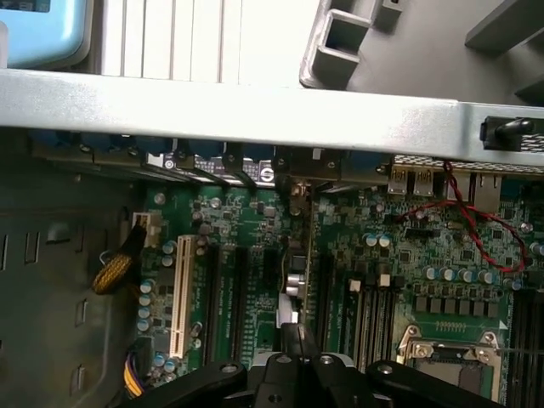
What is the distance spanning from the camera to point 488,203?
0.700 feet

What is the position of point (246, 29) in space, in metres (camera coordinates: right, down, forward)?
(-0.020, -0.142, 0.264)

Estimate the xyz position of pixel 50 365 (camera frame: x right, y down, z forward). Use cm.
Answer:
(-11.0, 7.9, 16.5)

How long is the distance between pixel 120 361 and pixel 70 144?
6.71 inches

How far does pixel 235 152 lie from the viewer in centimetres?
13.6

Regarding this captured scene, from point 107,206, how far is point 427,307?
0.230m

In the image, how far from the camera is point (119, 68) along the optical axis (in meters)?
0.266

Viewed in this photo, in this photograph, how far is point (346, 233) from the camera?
246 mm

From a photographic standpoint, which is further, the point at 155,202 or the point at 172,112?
the point at 155,202

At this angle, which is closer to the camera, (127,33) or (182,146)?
(182,146)

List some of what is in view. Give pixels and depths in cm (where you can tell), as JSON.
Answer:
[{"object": "gpu", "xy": [289, 293], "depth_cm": 19.0}, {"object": "red wire", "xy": [470, 228]}]

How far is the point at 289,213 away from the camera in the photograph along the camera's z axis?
24.6cm

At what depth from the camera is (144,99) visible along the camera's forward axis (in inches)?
3.75

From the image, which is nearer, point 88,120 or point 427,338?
point 88,120

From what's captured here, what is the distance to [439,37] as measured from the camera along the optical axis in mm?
256

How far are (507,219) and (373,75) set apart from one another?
0.147 m

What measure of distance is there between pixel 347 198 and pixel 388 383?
161 mm

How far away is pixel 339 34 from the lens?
23.3cm
